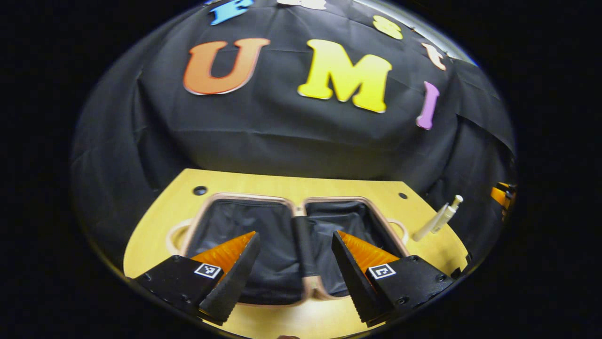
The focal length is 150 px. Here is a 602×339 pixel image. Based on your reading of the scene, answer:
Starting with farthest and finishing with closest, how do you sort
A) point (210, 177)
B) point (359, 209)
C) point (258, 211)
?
1. point (210, 177)
2. point (359, 209)
3. point (258, 211)

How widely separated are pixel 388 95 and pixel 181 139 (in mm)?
800

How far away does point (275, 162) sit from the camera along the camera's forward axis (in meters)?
0.519

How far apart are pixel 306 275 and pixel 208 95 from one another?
1.965ft

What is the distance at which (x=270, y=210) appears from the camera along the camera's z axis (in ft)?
1.064

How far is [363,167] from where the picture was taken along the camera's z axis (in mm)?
569

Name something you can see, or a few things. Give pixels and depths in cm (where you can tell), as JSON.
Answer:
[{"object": "pale tube", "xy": [429, 227]}, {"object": "open suitcase", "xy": [292, 245], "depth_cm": 25.4}, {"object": "wooden table", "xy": [301, 183], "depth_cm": 53.1}]

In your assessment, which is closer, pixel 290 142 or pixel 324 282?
pixel 324 282

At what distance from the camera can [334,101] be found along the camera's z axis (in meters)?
0.430

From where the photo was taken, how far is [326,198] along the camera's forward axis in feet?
1.192

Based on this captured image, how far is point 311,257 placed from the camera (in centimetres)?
21.2

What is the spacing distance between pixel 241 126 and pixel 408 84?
698 millimetres

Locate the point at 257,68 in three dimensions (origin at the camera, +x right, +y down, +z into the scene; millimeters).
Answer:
(-138, -371, 353)

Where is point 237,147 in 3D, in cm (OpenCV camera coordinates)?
(-21.6, -9.2, 47.4)

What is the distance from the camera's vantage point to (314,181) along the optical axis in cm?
55.2

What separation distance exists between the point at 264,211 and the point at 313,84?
44.0cm

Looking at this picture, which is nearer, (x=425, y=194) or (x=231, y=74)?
(x=231, y=74)

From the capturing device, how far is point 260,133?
18.07 inches
